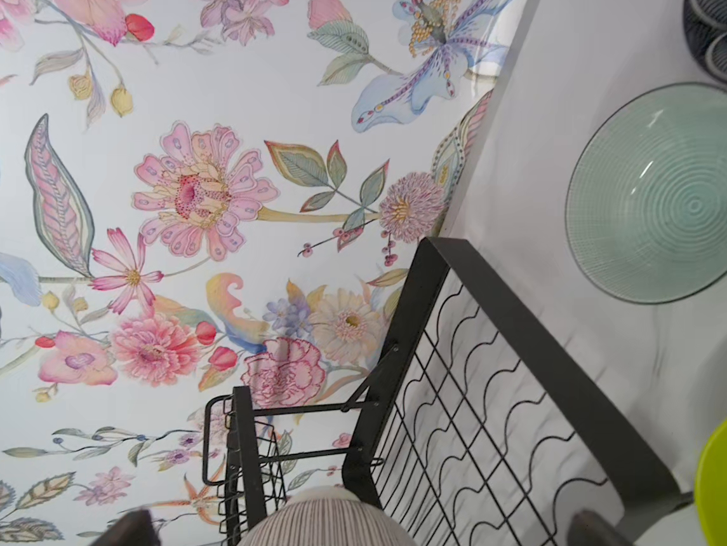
Prompt: How much greater is the camera distance to pixel (340, 267) than to pixel (517, 192) in mm? Return JSON.
Response: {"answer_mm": 154}

Prompt: Looking at this photo, what's the depth of pixel (209, 522) in mm? Return JSON.
Response: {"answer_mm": 800}

Prompt: Estimate depth: pixel (31, 79). (Unit: mm) Return JSON.
Response: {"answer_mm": 364}

Prompt: How much more remote from the camera is pixel (167, 500) than pixel (197, 319) in mm? Return JSON.
Response: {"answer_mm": 175}

Prompt: Is pixel (402, 227) at less than 1200 mm from the camera? Return JSON.
Response: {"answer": true}

Prompt: What is the distance between pixel (197, 319) and pixel (31, 79), measured point to point in mm? Return JSON.
Response: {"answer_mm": 288}

